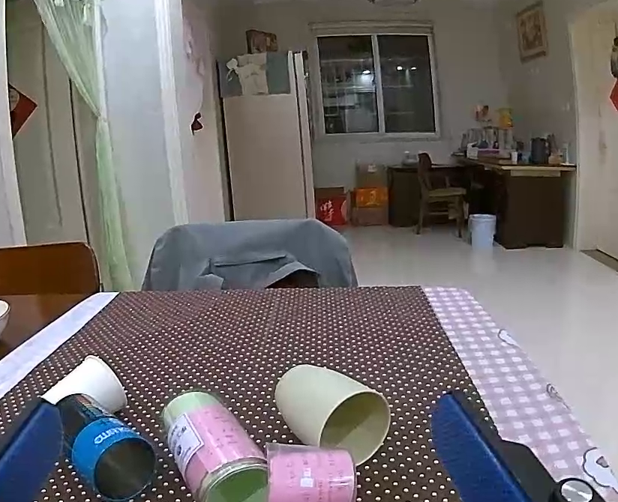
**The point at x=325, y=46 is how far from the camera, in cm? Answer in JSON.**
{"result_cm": 479.5}

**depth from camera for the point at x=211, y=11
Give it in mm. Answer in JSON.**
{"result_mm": 3634}

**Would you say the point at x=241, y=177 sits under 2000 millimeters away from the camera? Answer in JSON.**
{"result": false}

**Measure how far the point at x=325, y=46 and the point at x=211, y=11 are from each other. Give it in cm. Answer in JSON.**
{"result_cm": 155.6}

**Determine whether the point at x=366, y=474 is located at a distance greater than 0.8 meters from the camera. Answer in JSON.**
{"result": false}

